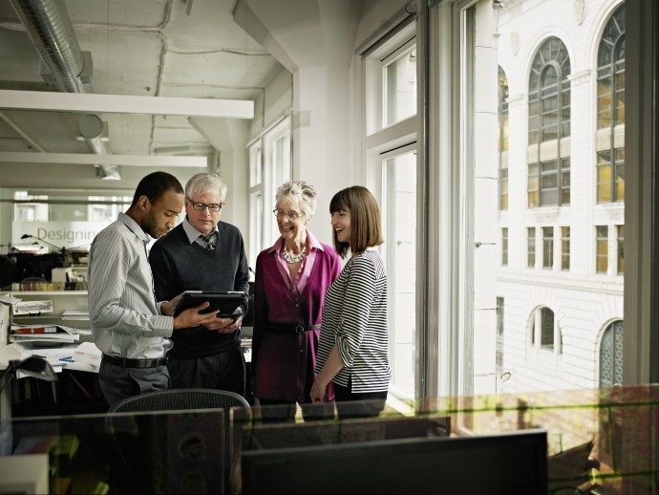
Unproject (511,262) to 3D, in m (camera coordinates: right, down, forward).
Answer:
(0.79, 0.06, 2.78)

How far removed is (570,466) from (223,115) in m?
3.53

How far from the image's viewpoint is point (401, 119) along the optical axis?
3951 mm

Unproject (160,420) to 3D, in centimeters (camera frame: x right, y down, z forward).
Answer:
(-25, 26, 94)

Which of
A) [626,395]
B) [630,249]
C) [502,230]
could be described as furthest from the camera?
[502,230]

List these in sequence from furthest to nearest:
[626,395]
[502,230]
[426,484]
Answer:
[502,230], [626,395], [426,484]

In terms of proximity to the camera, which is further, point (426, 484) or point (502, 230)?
point (502, 230)

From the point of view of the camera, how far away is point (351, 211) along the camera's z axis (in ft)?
7.81

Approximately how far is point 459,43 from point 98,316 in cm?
208

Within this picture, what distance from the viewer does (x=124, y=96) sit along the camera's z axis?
157 inches

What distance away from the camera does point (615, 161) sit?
2.02 m

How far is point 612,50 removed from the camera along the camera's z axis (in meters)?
2.06

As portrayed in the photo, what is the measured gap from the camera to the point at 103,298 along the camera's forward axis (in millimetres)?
2086

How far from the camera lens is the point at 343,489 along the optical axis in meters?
0.88

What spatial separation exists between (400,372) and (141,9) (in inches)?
117

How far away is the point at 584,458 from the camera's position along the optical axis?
3.54 feet

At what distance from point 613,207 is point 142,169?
11.1 feet

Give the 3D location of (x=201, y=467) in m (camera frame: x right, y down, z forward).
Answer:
(-0.19, 0.33, 0.95)

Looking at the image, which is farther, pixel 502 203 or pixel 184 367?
pixel 502 203

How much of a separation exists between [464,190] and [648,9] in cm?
137

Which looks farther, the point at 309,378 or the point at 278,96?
the point at 278,96

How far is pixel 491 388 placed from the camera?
120 inches

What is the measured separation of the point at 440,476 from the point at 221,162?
4117mm
